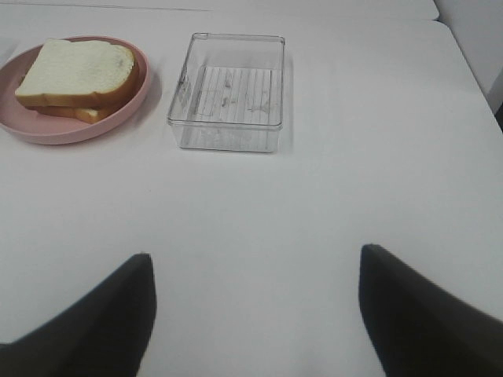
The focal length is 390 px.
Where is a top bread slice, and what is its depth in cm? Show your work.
Position in the image: (86, 74)
Endpoints: (28, 72), (131, 74)
Size in the image = √((131 - 28)² + (74 - 72)²) = 103 px
Actual size ≈ 12.8 cm
Depth = focal length × actual size / size in the image = 390 × 12.8 / 103 = 48.5 cm
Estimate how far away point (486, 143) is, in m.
0.486
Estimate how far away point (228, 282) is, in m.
0.365
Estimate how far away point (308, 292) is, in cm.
35.9
